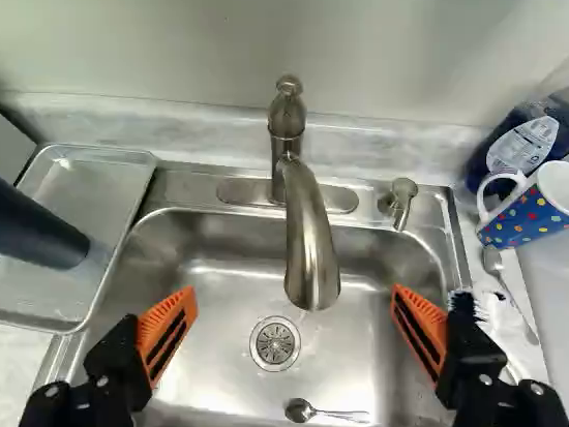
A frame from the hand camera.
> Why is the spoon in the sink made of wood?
The spoon in the sink isn't wooden; it looks like shiny metal.
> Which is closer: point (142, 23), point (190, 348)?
Point (142, 23).
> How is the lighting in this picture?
Bright enough to see clearly, with soft reflections
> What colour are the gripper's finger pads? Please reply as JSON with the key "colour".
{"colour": "orange"}
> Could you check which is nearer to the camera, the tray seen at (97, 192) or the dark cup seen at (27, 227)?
The dark cup.
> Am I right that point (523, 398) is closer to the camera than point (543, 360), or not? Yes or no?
Yes.
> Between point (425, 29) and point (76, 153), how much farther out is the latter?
19 cm.
